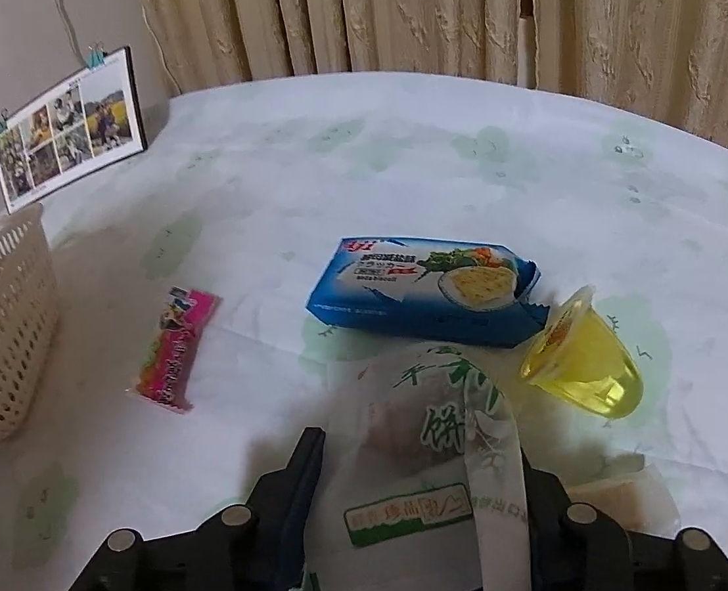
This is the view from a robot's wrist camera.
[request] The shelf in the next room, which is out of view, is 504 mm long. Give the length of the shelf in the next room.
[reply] The shelf in the next room is 504 mm long.
[request] How far are the white wrapped cake packet @ x=424, y=466 and the yellow jelly cup @ x=588, y=361 from each other?
[reply] 67 mm
[request] What's the depth of the pink candy bar @ x=177, y=348 in this frame?
[reply] 172 mm
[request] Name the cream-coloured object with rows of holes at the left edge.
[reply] A basket
[request] Say the depth of the blue biscuit pack @ x=424, y=295.
[reply] 155 mm
[request] Distance of the yellow jelly cup @ x=588, y=361 from the lens?
[reply] 116 mm
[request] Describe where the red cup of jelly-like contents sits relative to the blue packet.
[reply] The cup's contents are yellow, not red, and it sits to the right of the blue packet.
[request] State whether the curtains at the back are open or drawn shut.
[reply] Drawn shut
